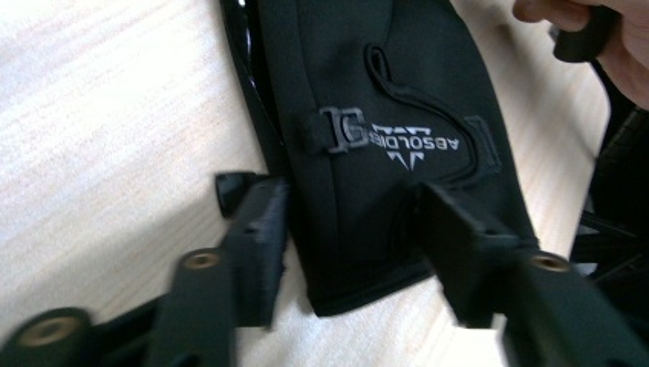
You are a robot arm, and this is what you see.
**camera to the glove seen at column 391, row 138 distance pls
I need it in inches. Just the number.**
4.2

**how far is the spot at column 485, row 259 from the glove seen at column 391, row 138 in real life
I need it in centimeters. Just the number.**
5.1

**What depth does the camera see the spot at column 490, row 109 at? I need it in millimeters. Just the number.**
156

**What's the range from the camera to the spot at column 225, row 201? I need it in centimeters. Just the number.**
10.4

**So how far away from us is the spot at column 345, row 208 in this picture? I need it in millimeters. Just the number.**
95

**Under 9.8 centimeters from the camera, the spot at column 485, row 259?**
Yes

